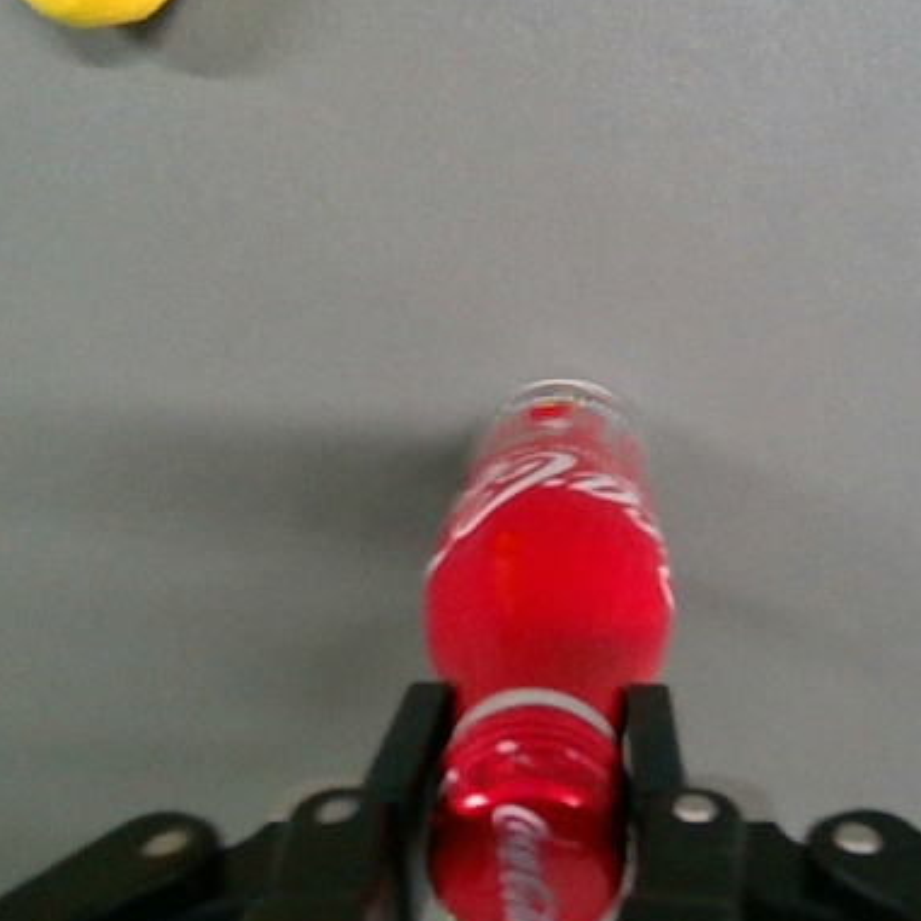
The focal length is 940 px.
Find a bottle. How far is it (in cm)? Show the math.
Pixel: (549, 607)
Opposite edges: (433, 664), (658, 664)
Span in the image = 658 - 433 = 225 px
Actual span ≈ 4.0 cm
Distance from the camera = focal length · actual span / span in the image = 940 · 4.0 / 225 = 16.7 cm
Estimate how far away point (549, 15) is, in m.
0.262
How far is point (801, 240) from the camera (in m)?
0.279
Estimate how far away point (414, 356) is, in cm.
28.5
